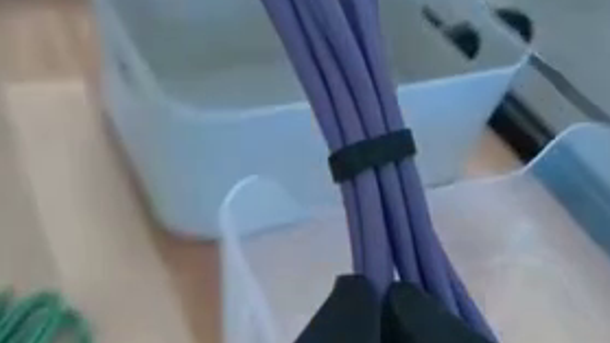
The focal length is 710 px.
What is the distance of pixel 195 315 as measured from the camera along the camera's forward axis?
30.0cm

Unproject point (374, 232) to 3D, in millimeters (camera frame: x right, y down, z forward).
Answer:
(11, 10, 110)

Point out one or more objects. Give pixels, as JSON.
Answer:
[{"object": "dark band", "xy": [372, 156]}]

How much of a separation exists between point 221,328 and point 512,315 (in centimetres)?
13.8

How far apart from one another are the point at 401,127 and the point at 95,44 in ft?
1.156

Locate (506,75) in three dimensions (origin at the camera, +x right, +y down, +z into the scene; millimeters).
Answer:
(96, -46, 337)

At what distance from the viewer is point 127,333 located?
288mm

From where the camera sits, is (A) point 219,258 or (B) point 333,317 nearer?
(B) point 333,317

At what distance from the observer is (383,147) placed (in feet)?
0.370

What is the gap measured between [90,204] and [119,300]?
5.8 cm

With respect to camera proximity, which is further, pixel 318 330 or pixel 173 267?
pixel 173 267

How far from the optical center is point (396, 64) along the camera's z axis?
1.433 ft

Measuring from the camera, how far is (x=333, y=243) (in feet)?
1.129

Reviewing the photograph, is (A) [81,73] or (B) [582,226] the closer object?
(B) [582,226]

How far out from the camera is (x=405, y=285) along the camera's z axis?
10.3cm

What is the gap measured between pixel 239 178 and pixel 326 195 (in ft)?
0.182

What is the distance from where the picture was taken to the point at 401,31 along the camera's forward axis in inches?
16.74

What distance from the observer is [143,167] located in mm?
327
